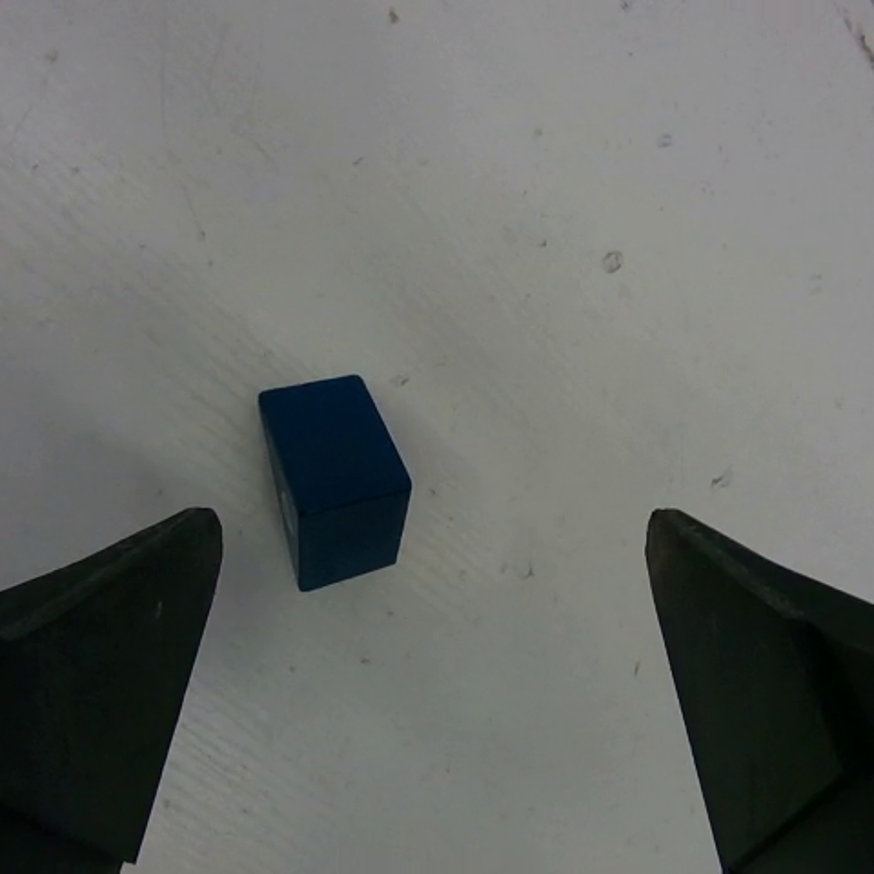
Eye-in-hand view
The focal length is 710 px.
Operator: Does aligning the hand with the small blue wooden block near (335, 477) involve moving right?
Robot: No
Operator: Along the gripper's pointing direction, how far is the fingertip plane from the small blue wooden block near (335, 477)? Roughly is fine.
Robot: 3 cm
